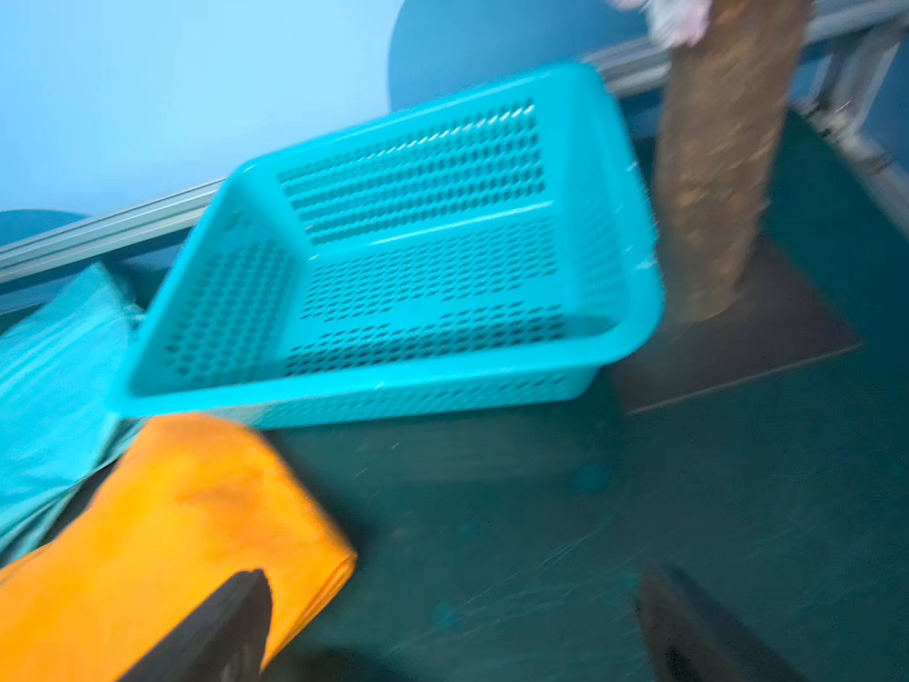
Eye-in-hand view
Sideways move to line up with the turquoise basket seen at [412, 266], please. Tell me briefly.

Approximately 1.4 inches to the left.

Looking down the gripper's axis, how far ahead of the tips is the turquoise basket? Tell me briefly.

The turquoise basket is 14.3 inches ahead.

